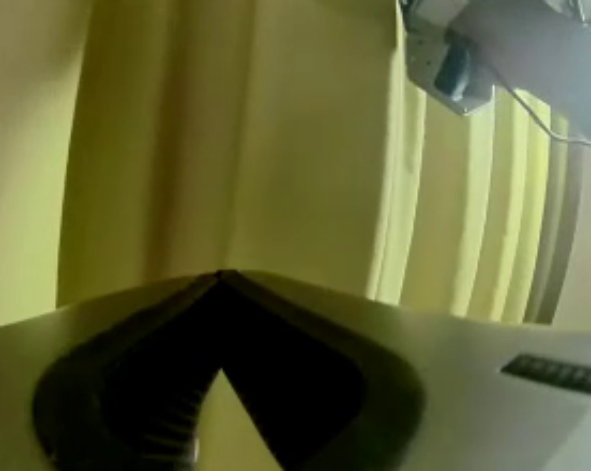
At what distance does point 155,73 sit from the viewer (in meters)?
0.237

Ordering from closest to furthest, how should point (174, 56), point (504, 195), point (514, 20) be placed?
1. point (514, 20)
2. point (174, 56)
3. point (504, 195)

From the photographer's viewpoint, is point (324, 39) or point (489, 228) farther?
point (489, 228)

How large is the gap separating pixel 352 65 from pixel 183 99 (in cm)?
16.0

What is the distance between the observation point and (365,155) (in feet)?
0.926

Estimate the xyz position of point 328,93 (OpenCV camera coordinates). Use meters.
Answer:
(0.033, -0.123, 0.271)

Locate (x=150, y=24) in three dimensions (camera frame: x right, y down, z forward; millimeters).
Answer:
(-122, -176, 217)

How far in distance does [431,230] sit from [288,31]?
474 mm

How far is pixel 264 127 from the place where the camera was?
0.283 meters

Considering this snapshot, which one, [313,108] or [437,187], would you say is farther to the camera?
[437,187]

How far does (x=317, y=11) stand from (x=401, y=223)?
1.148 ft

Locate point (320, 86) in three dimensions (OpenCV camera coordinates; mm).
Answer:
(26, -129, 270)

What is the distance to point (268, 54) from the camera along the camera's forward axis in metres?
0.263

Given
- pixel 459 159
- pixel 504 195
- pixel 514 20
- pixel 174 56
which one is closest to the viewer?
pixel 514 20

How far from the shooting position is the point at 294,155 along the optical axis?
288 mm

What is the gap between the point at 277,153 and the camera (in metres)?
0.289

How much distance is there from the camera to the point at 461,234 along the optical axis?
62.7 cm

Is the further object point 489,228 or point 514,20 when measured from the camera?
point 489,228

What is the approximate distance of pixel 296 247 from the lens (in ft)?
1.022

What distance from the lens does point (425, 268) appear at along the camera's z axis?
2.089 feet

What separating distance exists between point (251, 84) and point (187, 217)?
0.463ft

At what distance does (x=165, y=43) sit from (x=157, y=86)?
0.041 meters

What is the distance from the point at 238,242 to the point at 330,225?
0.285 feet
